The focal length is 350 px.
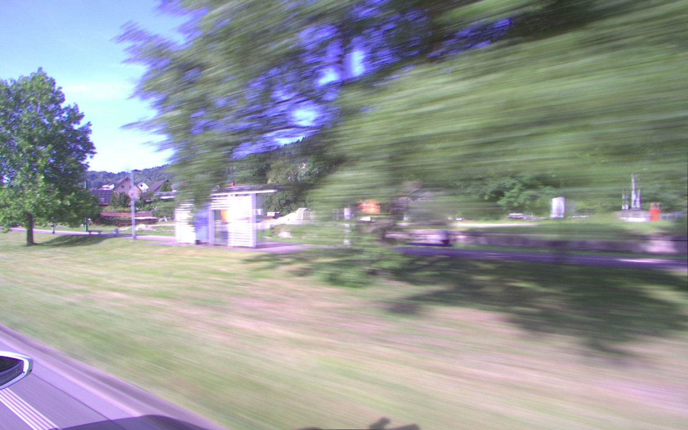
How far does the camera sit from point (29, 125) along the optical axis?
907 inches

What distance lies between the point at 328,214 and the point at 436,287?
484cm

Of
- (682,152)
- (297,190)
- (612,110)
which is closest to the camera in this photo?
(612,110)

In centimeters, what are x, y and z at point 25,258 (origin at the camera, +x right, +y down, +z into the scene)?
(-1375, 155, 1519)

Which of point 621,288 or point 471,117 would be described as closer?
point 471,117

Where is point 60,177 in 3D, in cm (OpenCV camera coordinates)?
(-2349, -350, 2906)

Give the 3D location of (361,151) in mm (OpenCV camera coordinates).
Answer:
(167, -662, 3446)

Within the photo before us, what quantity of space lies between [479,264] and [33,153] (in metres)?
28.3

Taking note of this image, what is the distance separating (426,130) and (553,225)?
1.28 m

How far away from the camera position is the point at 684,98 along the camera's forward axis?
6.99ft

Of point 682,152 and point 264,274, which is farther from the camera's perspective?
point 264,274

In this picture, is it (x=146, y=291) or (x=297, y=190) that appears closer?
(x=146, y=291)

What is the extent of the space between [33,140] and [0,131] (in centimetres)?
176

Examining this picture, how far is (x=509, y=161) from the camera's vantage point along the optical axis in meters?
2.20

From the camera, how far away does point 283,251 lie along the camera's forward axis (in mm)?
14890

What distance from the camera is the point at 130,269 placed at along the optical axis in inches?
480

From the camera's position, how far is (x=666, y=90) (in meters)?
2.41

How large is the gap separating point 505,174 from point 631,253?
67.7ft

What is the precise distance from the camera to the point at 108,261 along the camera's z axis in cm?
1462

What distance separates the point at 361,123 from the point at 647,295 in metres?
7.79

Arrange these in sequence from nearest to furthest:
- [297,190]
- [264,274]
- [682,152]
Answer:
[682,152], [264,274], [297,190]

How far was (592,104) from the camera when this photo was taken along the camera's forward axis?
6.89 ft

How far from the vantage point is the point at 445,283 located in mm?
8970
